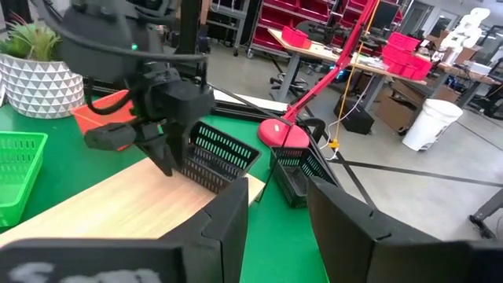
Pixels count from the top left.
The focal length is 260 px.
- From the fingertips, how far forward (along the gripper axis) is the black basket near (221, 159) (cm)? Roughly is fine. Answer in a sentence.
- For the fingertips to be even with the black basket near (221, 159), the arm must advance 34 centimeters.
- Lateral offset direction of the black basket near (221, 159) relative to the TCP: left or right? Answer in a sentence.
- Horizontally, the black basket near (221, 159) is offset from the gripper to the left.
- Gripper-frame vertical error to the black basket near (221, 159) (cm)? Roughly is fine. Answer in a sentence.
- The TCP, moving up or down in the gripper's own frame to center on the black basket near (221, 159), needs to go 14 centimeters down.
